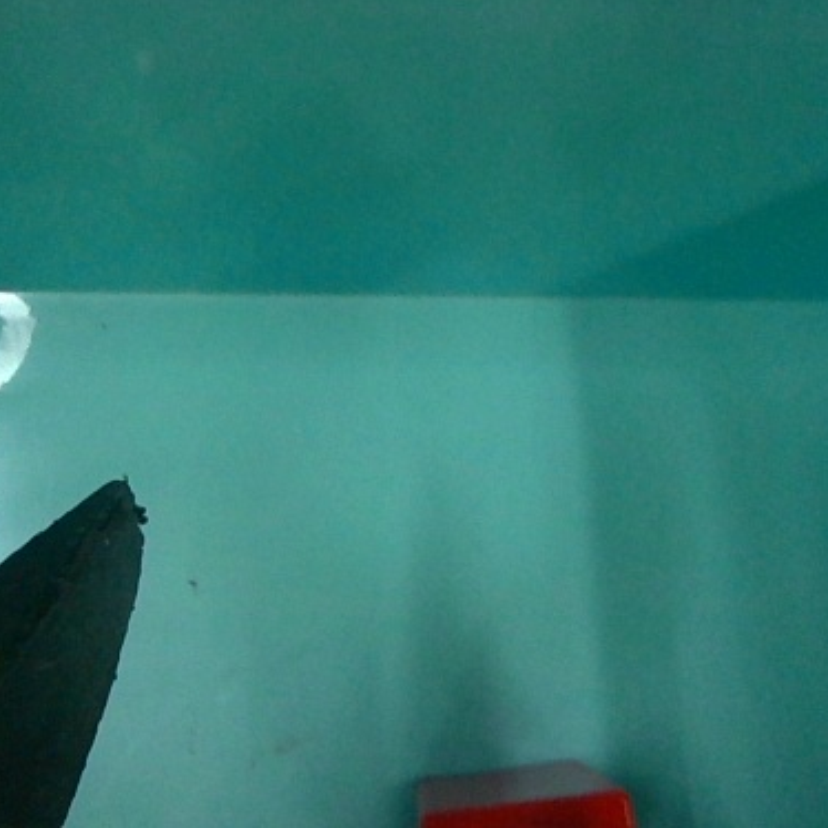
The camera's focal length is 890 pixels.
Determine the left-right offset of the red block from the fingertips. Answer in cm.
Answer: It's 0.6 centimeters to the right.
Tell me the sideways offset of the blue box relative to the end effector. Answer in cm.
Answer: Roughly 1.8 centimeters to the left.
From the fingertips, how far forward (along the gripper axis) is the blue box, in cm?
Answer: 5.4 centimeters ahead.
